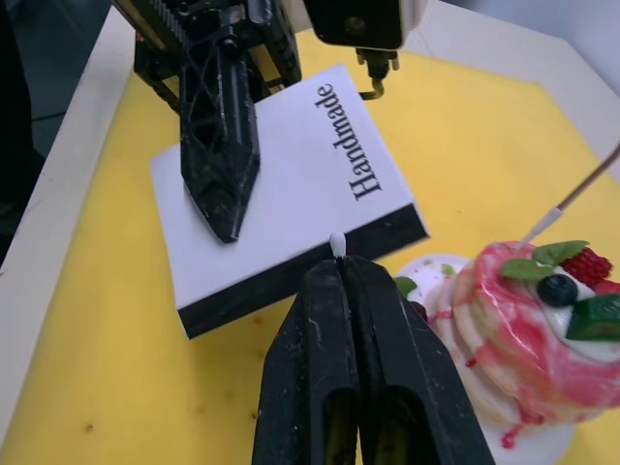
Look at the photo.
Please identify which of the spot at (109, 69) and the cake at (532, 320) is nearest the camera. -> The cake at (532, 320), it seems.
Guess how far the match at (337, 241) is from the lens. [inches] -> About 4.5in.
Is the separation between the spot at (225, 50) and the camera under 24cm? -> Yes.
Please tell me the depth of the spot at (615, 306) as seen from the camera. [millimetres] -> Close to 155mm.
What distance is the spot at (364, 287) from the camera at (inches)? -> That's 3.1in.
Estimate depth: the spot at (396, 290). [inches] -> It's 3.1in away.
